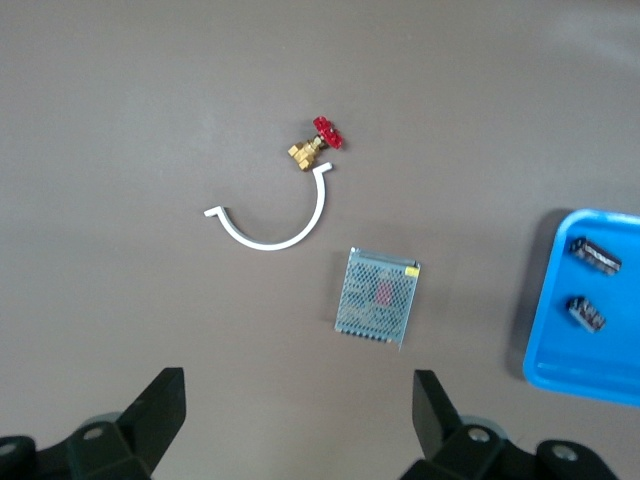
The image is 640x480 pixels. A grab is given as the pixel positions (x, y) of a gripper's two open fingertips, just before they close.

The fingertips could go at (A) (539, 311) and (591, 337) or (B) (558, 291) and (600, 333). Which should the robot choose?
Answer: B

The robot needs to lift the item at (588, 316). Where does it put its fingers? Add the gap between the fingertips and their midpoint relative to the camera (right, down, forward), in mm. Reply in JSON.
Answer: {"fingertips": [[566, 322], [594, 300]], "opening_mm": 49, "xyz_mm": [375, 98, 560]}

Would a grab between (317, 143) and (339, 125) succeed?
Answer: Yes

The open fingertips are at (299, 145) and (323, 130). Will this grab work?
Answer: No

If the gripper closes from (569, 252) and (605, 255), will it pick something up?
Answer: No

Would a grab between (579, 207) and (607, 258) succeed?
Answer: No

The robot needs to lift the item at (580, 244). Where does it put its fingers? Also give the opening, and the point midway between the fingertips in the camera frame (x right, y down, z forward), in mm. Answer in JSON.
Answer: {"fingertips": [[577, 267], [598, 240]], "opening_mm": 46, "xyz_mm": [375, 13, 545]}

